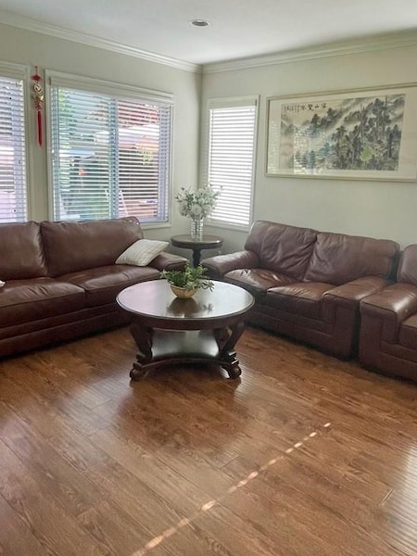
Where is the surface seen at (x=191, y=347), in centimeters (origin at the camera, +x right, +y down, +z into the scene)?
(-13, 54, 344)

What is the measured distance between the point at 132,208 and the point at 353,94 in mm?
2721

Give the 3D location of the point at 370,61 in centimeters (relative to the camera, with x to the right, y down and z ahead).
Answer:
(155, -207, 393)

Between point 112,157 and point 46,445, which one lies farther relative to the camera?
point 112,157

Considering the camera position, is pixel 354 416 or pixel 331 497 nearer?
pixel 331 497

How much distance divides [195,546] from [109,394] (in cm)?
131

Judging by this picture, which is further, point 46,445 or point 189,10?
point 189,10

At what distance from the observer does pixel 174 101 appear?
5.21 meters

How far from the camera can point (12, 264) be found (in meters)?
3.83

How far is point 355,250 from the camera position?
4.04m

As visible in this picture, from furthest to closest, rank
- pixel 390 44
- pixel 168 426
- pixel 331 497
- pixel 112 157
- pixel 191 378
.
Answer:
pixel 112 157 → pixel 390 44 → pixel 191 378 → pixel 168 426 → pixel 331 497

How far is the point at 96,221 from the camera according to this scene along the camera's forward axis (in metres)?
4.54

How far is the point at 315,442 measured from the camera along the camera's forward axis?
2.46 metres

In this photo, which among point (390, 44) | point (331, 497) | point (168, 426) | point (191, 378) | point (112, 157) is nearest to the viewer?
point (331, 497)

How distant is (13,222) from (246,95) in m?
2.93

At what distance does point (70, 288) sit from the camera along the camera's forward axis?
363 centimetres

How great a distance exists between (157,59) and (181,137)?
94 cm

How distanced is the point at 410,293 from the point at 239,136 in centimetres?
284

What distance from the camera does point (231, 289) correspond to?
11.6 ft

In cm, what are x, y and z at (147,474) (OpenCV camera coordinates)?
(-29, 96, 219)

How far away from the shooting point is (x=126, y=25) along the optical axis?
3851mm

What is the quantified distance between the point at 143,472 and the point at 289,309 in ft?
6.48

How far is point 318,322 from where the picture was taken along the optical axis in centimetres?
358
